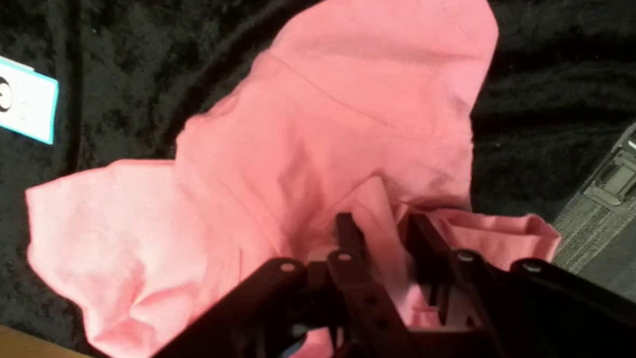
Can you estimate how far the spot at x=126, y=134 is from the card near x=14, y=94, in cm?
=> 5.4 centimetres
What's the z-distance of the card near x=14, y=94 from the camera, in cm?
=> 18.5 centimetres
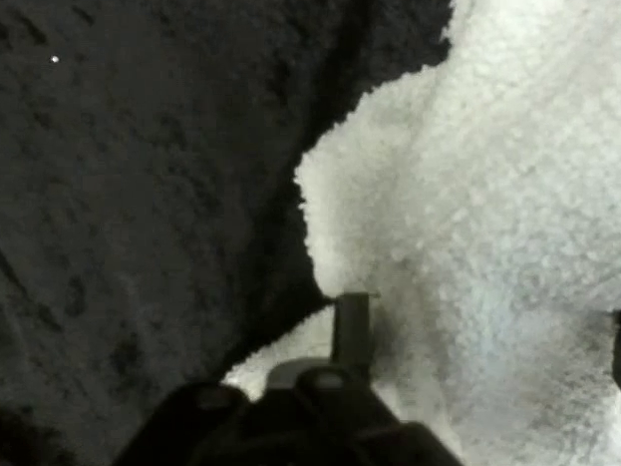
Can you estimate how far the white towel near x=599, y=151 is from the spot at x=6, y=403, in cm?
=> 18.1 centimetres
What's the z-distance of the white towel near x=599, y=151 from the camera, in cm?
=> 12.6 centimetres
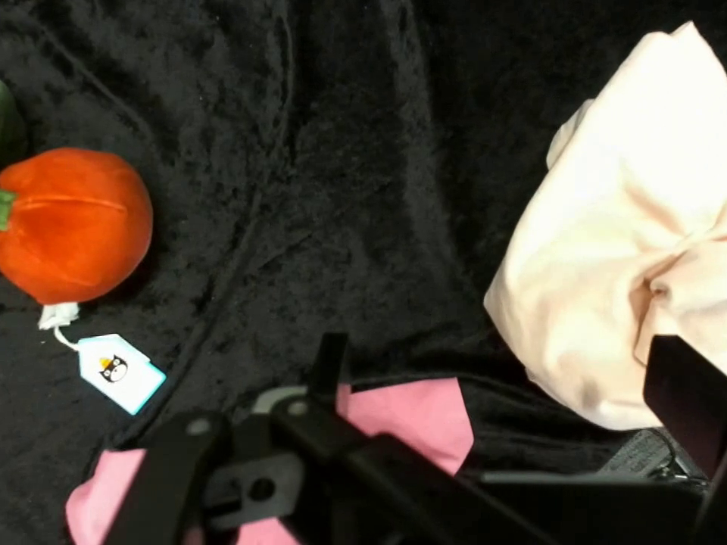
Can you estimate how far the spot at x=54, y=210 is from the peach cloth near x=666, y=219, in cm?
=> 31.1 centimetres
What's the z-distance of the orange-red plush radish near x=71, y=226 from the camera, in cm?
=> 27.5 centimetres
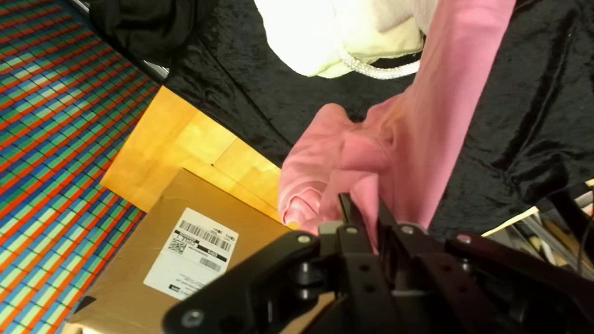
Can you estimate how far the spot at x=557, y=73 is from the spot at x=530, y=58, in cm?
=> 4.3 centimetres
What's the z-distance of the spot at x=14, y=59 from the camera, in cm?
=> 106.8 centimetres
